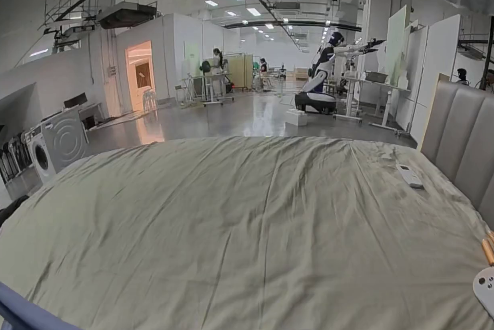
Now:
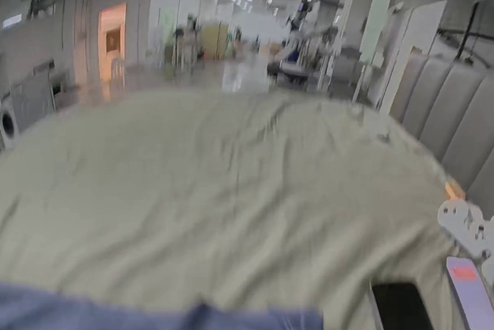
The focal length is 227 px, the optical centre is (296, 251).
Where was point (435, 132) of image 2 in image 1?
[471, 173]
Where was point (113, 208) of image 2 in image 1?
[144, 292]
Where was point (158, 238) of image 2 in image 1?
out of view
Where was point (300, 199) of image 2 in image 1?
[329, 287]
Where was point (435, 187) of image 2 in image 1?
[471, 243]
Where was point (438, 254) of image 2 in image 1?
out of view
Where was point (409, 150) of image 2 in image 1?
[444, 199]
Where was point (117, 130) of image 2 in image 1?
[145, 188]
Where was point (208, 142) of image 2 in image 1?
[235, 210]
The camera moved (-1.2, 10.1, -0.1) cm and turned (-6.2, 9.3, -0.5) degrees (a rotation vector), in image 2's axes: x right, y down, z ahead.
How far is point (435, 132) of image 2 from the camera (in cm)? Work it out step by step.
Match in image 1: (471, 173)
Lens distortion: too large to triangulate
Depth ≈ 60.0 cm
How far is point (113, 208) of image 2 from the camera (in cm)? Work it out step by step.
Match in image 1: (144, 292)
Lens distortion: too large to triangulate
Depth ≈ 28.0 cm
